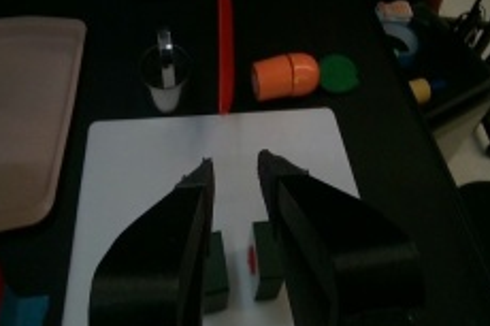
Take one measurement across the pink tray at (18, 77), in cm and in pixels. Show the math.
True span ~ 22.4 cm
Edge pixels: (21, 18), (21, 226)
Apparent span = 226 - 18 = 208 px
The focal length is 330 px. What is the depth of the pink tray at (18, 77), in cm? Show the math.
Depth = focal length * true span / apparent span = 330 * 22.4 / 208 = 35.5 cm
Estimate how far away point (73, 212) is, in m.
0.305
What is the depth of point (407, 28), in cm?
67.3
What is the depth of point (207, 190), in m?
0.117
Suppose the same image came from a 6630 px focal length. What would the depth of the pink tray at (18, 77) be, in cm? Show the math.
Depth = focal length * true span / apparent span = 6630 * 22.4 / 208 = 714.0 cm
